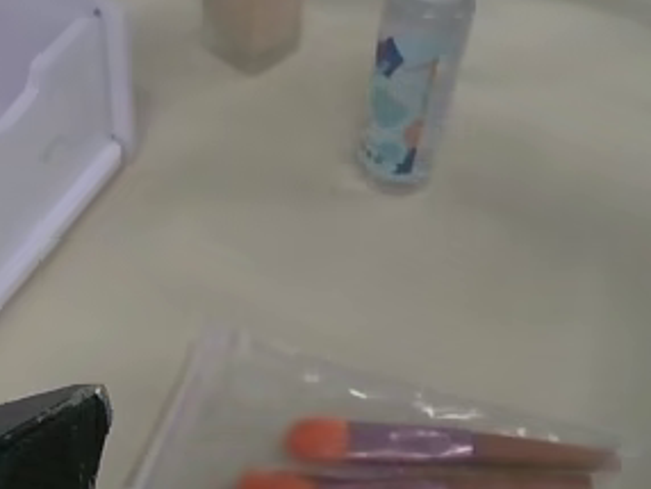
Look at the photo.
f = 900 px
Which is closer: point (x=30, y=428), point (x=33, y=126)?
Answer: Point (x=30, y=428)
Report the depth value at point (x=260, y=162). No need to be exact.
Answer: 15 inches
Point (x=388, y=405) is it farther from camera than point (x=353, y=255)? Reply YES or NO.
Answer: NO
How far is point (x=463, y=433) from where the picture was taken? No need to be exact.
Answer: 11 inches
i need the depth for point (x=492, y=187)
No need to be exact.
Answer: 15 inches
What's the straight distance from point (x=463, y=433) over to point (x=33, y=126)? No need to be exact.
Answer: 7 inches
